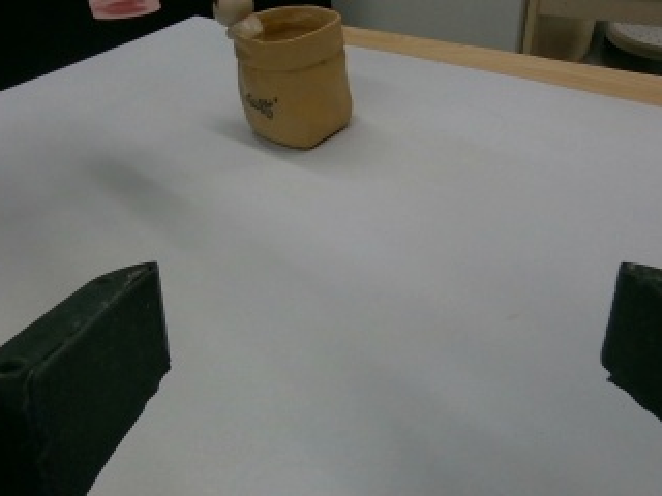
Looking at this photo, is the point at (396, 143) farther from the camera than the point at (135, 453)? Format: JSON
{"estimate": true}
Looking at this photo, is the point at (342, 422) farther from the camera than the cup at (294, 77)? Format: JSON
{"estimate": false}
Looking at this photo, is the point at (69, 337) farther from the camera than the point at (301, 346)? Format: JSON
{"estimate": false}
Looking at this photo, is the point at (19, 106) farther from the camera than the point at (454, 368)? Format: JSON
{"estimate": true}
What's the distance between the cup at (294, 77) and the point at (69, 337)? (Unit: inches) Roughly is fine. Format: JSON
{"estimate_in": 10}
The point at (454, 368) and the point at (301, 346): distance? (Unit: inches) Roughly is fine. Format: JSON
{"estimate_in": 3}
